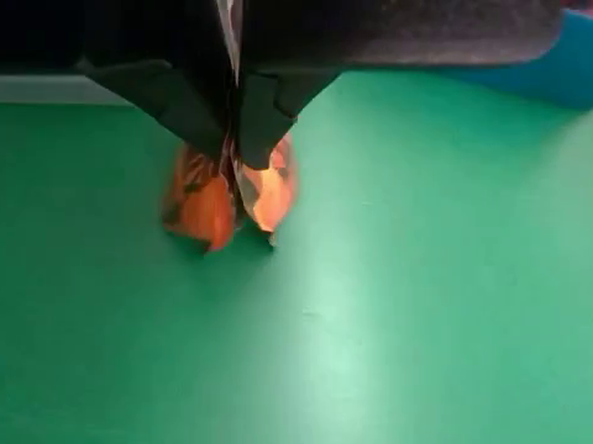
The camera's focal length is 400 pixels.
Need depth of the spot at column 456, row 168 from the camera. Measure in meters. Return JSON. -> {"value_m": 0.243}
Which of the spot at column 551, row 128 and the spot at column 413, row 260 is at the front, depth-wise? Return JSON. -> {"value": "spot at column 413, row 260"}
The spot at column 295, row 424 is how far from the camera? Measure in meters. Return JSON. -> {"value_m": 0.187}
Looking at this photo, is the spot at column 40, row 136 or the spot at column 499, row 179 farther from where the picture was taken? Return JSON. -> {"value": "spot at column 499, row 179"}
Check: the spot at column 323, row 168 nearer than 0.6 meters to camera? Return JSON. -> {"value": true}
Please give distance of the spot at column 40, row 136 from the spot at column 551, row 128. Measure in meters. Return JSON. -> {"value_m": 0.309}
